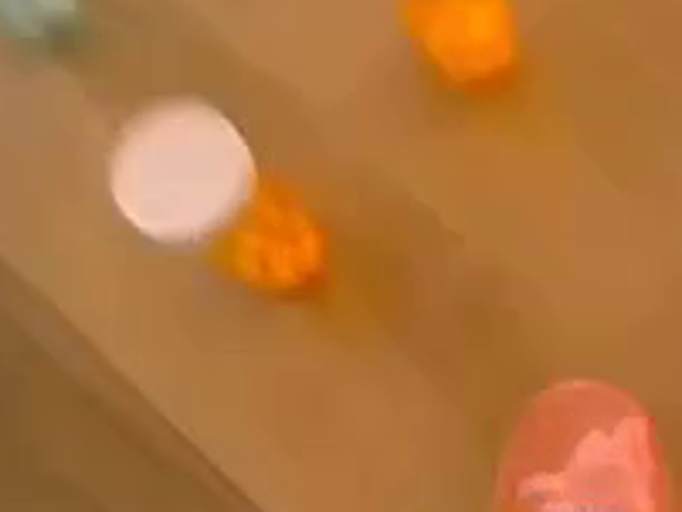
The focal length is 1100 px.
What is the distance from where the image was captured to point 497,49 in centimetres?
25.7

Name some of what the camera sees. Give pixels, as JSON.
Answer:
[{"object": "small red-pink medicine bottle", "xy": [575, 476]}]

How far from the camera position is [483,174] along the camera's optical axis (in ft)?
0.874

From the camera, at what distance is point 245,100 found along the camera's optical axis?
28.9cm

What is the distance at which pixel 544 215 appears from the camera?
10.22 inches

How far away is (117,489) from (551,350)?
23.5 centimetres

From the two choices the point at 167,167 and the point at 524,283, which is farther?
the point at 524,283

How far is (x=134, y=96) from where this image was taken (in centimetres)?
29.9

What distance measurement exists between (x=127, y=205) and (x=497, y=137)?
0.314ft

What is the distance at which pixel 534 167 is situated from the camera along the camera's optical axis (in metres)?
0.263

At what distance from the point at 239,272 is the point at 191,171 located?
5.7 centimetres

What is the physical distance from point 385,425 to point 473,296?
37 mm

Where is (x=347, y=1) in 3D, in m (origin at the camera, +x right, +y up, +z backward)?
(0.003, 0.063, -0.288)

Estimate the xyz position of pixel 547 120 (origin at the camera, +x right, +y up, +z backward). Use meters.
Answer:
(0.050, 0.032, -0.265)

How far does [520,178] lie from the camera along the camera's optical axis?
26.4 cm

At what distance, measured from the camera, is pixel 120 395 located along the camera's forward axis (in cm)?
44.1
